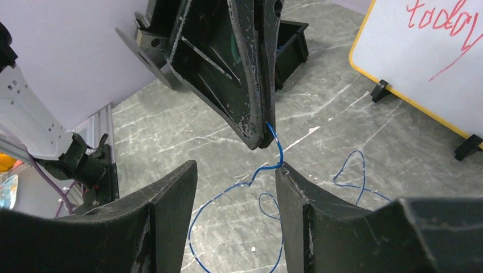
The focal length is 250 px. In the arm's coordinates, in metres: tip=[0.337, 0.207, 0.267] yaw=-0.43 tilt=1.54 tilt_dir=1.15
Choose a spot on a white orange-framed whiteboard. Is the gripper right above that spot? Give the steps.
White orange-framed whiteboard: at (416, 50)
Where the gripper would land: (311, 257)
Error right in the image: about 0.213 m
Error up in the image: about 0.251 m
Image right, in the arm's axes = (cos(yaw), sin(yaw)) = (cos(-0.43), sin(-0.43)) = (0.909, -0.417)
Image up, in the arm's axes = (-sin(yaw), cos(yaw)) = (0.417, 0.909)
Move = error right * image right + error up * image up = 0.213 * (0.909, -0.417) + 0.251 * (0.417, 0.909) = (0.298, 0.139) m
New position = tip + move = (0.337, 0.207) + (0.298, 0.139) = (0.635, 0.346) m
Distance to move = sqrt(0.298^2 + 0.139^2) = 0.329 m
Lined up (within 0.02 m)? 0.329 >= 0.02, so no
